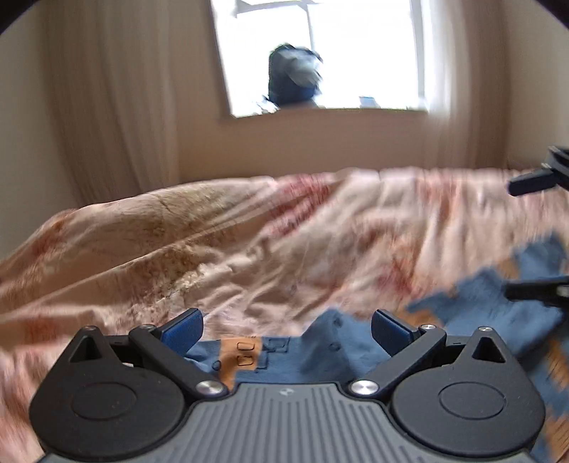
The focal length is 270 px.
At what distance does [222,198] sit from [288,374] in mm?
321

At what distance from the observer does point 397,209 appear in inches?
14.82

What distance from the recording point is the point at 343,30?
4.234 feet

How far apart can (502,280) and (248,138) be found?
1568mm

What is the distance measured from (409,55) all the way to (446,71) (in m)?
0.354

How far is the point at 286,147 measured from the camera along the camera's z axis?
1564 millimetres

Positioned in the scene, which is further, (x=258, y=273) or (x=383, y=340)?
(x=258, y=273)

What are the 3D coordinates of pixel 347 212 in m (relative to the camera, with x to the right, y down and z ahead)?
(0.089, -0.047, 0.383)

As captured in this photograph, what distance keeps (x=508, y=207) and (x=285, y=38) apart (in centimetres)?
168.0

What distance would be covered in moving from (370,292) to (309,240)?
0.109 metres

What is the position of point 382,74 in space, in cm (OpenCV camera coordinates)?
(64.9, -116.7, 146.0)

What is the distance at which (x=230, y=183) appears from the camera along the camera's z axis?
0.465 meters

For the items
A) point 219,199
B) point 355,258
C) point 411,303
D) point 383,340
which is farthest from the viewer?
point 219,199

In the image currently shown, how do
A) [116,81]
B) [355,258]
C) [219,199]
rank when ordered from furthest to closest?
1. [116,81]
2. [219,199]
3. [355,258]

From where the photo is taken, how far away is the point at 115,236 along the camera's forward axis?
0.398 meters

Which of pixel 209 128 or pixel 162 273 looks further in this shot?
pixel 209 128

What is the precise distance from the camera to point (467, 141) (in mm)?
1262

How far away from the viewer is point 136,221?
0.411 metres

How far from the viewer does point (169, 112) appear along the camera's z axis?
1.398 m

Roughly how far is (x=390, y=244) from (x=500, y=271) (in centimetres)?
16.5

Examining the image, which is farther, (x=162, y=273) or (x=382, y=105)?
(x=382, y=105)

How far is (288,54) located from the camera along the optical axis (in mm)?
1269

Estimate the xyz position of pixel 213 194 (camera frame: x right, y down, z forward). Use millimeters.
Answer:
(-131, -87, 444)
